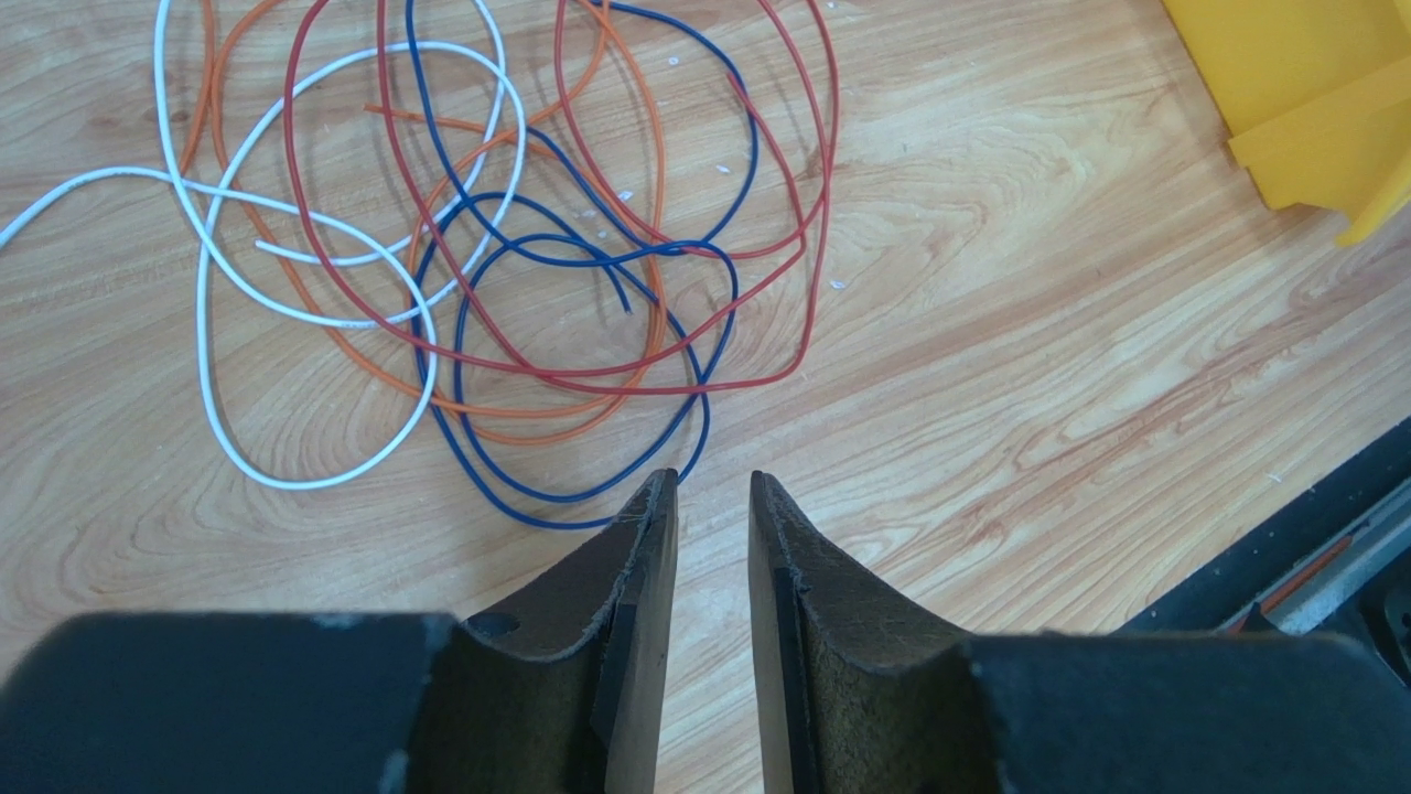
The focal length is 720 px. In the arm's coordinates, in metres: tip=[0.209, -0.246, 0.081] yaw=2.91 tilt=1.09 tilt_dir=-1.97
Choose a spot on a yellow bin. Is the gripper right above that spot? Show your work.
Yellow bin: pixel (1301, 58)
Spot straight below the gripper: (638, 508)
Offset right in the picture ≈ 0.254 m
Offset up in the picture ≈ 0.184 m
Picture right, in the arm's axes = (cos(yaw), sin(yaw)) = (cos(2.91), sin(2.91)) = (-0.973, 0.230)
Picture up, in the arm's axes = (-sin(yaw), cos(yaw)) = (-0.230, -0.973)
Move = offset right × picture right + offset up × picture up = 0.254 × (-0.973, 0.230) + 0.184 × (-0.230, -0.973) = (-0.289, -0.121) m
Goal = tip + move = (0.209, -0.246) + (-0.289, -0.121) = (-0.080, -0.367) m
Length of the move = √((-0.289)² + (-0.121)²) = 0.313 m
Lined up (within 0.02 m)? 0.313 ≥ 0.02, so no
